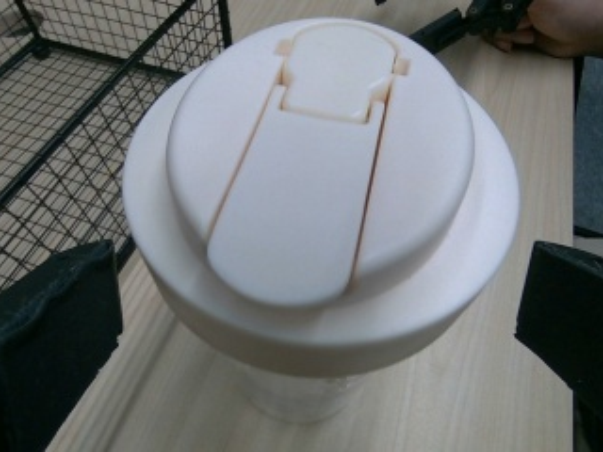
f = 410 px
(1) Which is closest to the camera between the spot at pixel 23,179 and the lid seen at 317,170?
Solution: lid seen at 317,170
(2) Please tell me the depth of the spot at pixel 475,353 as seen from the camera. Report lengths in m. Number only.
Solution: 0.235
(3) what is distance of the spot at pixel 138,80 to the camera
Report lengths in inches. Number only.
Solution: 13.9
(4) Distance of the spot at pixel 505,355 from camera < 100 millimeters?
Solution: no
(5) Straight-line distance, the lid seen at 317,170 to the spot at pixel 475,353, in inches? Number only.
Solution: 8.0
